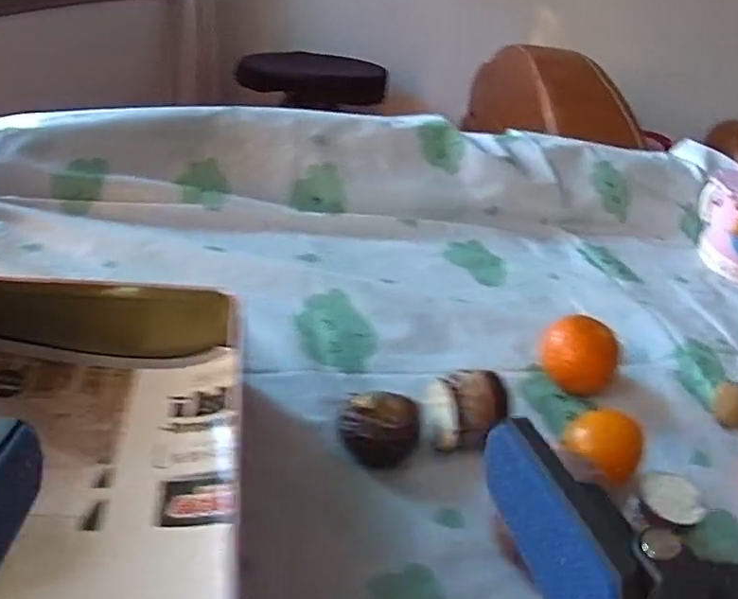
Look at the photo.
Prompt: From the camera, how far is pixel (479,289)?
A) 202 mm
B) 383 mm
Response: B

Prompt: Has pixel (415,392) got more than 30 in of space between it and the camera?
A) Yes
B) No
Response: B

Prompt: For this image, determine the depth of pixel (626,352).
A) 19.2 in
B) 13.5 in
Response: B

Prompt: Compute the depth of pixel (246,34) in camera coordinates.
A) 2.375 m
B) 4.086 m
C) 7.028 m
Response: A

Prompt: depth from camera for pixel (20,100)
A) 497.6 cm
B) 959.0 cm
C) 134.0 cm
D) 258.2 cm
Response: C

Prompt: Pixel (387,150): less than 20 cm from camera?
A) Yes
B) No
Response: B

